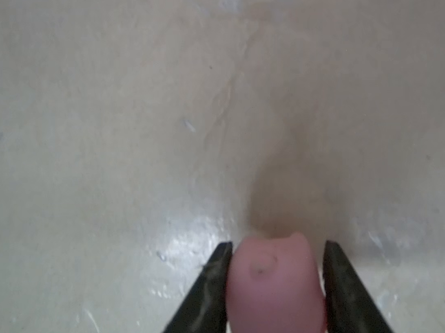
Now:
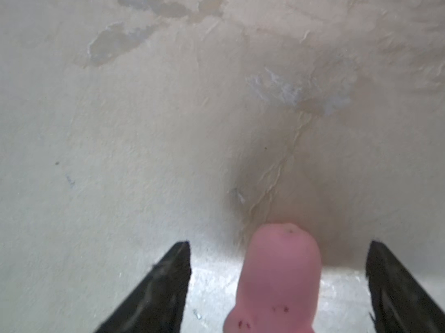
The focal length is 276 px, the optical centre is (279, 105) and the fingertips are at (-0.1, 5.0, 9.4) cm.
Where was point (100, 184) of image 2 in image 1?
[31, 132]
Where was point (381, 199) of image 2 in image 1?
[346, 109]
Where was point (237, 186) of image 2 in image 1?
[184, 114]
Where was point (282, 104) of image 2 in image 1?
[223, 14]
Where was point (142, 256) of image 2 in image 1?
[91, 203]
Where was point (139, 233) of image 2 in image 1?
[84, 179]
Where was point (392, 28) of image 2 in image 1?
out of view
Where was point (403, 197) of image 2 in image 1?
[370, 103]
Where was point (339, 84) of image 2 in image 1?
out of view
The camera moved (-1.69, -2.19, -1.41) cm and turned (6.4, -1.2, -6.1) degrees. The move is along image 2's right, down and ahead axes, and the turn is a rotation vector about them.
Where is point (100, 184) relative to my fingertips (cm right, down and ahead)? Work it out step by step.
Match in image 1: (31, 132)
Lens distortion: small
With the camera's turn undone = (31, 132) rotated by (-6.4, 1.2, 6.1) degrees = (35, 136)
Disparity in x = 35 - 100 = -65 px
Pixels from centre = 35 - 279 = -244 px
Depth = (focal length * move right - pixels from centre * move ahead) / disparity = (276 * (-1.69) - (-244) * (-1.41)) / (-65) = (-466.44 - 344.04) / (-65) = -810.48 / (-65) = 12.5 cm
Right of the camera ~ -8.1 cm
Down from the camera ~ 3.4 cm
From the fingertips = (right, down, depth) - fingertips = (-8.1, 3.4, 12.5) - (-0.1, 5.0, 9.4) = (-8.0, -1.6, 3.1) cm
Between the fingers? no
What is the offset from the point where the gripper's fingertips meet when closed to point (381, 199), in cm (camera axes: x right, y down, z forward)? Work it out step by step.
Match in image 1: (346, 109)
Lens distortion: small, but non-square pixels can throw off triangulation
Estimated depth ~ 11.7 cm
Right of the camera ~ 4.3 cm
Down from the camera ~ 3.7 cm
From the fingertips = (right, down, depth) - fingertips = (4.3, 3.7, 11.7) - (-0.1, 5.0, 9.4) = (4.4, -1.3, 2.3) cm
Between the fingers? no
